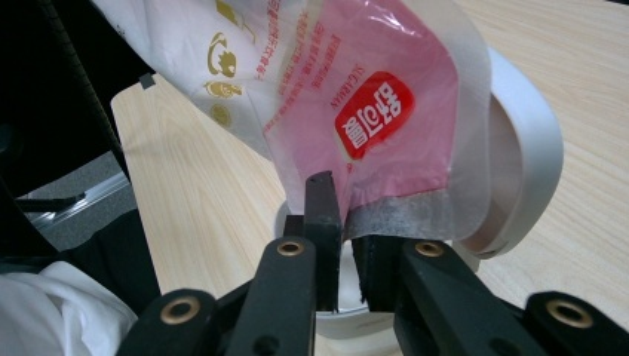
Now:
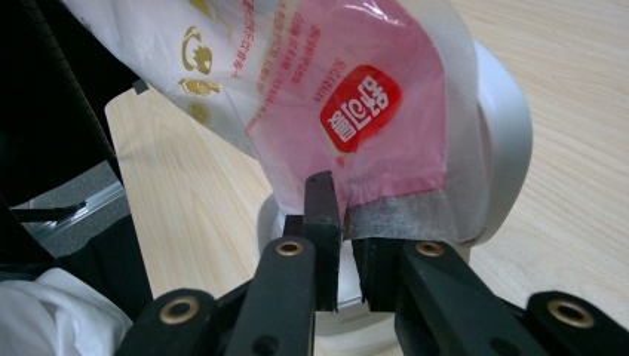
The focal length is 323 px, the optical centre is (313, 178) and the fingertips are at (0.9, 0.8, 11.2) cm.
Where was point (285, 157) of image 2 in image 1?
[298, 160]
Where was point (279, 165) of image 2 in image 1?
[292, 168]
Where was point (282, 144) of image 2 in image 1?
[296, 147]
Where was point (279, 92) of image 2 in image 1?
[299, 96]
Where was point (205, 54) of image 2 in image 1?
[230, 59]
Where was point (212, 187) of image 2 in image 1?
[221, 186]
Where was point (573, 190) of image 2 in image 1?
[580, 200]
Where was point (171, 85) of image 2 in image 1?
[195, 88]
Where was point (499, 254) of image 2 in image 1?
[506, 261]
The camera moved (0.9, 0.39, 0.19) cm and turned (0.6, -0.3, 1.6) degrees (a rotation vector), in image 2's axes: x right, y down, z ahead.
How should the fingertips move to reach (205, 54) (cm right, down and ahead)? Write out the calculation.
Same point in image 1: (230, 59)
Lens distortion: small
Corrected for the turn = (230, 59) rotated by (-0.6, 0.3, -1.6) degrees = (229, 65)
Parallax in x = 229 − 205 = 24 px
Pixels from centre = 229 − 313 = -84 px
Depth = (focal length × move right − pixels from centre × move ahead) ÷ parallax = (323 × 0.9 − (-84) × 0.19) ÷ 24 = (290.7 − (-15.96)) ÷ 24 = 306.66 ÷ 24 = 12.8 cm
Right of the camera = (x − centre x) × depth ÷ focal length = (205 − 313) × 12.8 ÷ 323 = -4.3 cm
Down from the camera = (y − centre y) × depth ÷ focal length = (54 − 178) × 12.8 ÷ 323 = -4.9 cm
Offset = (right, down, depth) − fingertips = (-4.3, -4.9, 12.8) − (0.9, 0.8, 11.2) = (-5.2, -5.7, 1.6) cm
Is that point where the fingertips would close? no
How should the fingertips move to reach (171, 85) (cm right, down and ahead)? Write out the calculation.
Same point in image 1: (195, 88)
Lens distortion: small
Corrected for the turn = (195, 88) rotated by (-0.6, 0.3, -1.6) degrees = (195, 95)
Parallax in x = 195 − 171 = 24 px
Pixels from centre = 195 − 313 = -118 px
Depth = (focal length × move right − pixels from centre × move ahead) ÷ parallax = (323 × 0.9 − (-118) × 0.19) ÷ 24 = (290.7 − (-22.42)) ÷ 24 = 313.12 ÷ 24 = 13.0 cm
Right of the camera = (x − centre x) × depth ÷ focal length = (171 − 313) × 13.0 ÷ 323 = -5.7 cm
Down from the camera = (y − centre y) × depth ÷ focal length = (85 − 178) × 13.0 ÷ 323 = -3.7 cm
Offset = (right, down, depth) − fingertips = (-5.7, -3.7, 13.0) − (0.9, 0.8, 11.2) = (-6.6, -4.5, 1.8) cm
Is that point where the fingertips would close? no
